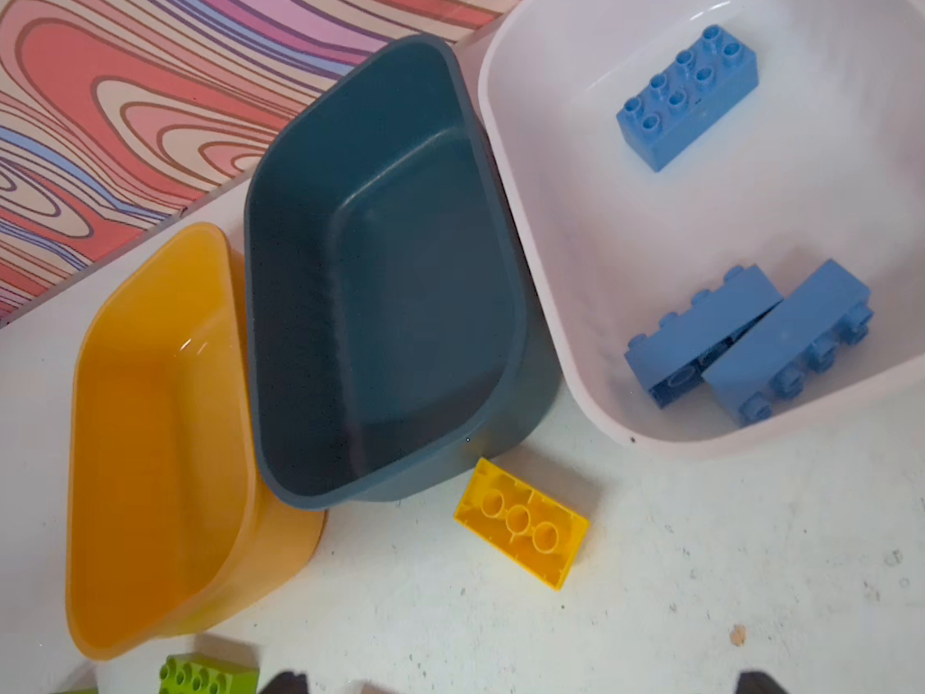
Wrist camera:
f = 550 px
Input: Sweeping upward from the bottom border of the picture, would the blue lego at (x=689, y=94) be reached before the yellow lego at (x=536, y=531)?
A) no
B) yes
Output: A
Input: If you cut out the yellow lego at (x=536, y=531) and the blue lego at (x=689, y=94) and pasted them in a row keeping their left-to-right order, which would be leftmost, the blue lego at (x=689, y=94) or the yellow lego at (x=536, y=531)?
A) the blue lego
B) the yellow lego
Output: B
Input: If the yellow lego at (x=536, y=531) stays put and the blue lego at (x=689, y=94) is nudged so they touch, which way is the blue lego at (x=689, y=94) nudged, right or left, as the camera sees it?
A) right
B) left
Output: B
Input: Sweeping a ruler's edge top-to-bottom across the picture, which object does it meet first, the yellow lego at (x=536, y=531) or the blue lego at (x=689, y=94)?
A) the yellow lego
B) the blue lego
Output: B
